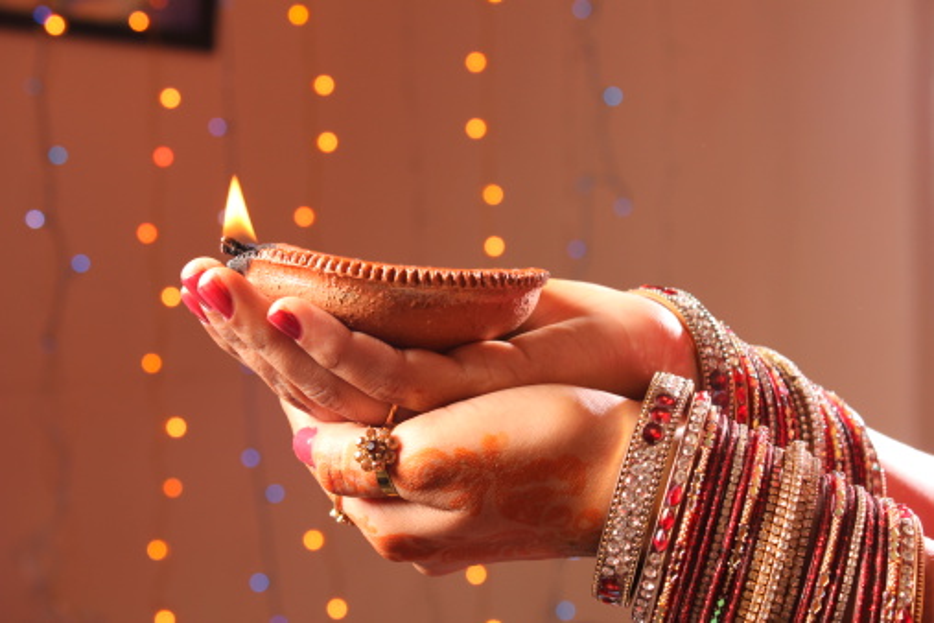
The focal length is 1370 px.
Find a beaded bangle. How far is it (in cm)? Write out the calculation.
Pixel: (638, 487)
Edges: (605, 601), (671, 375)
Size in the image = √((671 − 605)² + (601 − 375)²) = 235 px
Actual size ≈ 7.2 cm
Depth = focal length × actual size ÷ size in the image = 1370 × 7.2 ÷ 235 = 42.0 cm
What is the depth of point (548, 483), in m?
0.418
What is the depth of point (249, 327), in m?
0.410
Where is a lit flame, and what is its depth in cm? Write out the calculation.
Pixel: (236, 216)
Edges: (233, 177), (244, 242)
Size in the image = √((244 − 233)² + (242 − 177)²) = 66 px
Actual size ≈ 2.2 cm
Depth = focal length × actual size ÷ size in the image = 1370 × 2.2 ÷ 66 = 45.7 cm
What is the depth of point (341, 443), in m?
0.441
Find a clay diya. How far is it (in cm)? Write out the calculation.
Pixel: (395, 292)
Edges: (229, 266), (527, 314)
Size in the image = √((527 − 229)² + (314 − 266)²) = 302 px
Actual size ≈ 9.2 cm
Depth = focal length × actual size ÷ size in the image = 1370 × 9.2 ÷ 302 = 41.7 cm
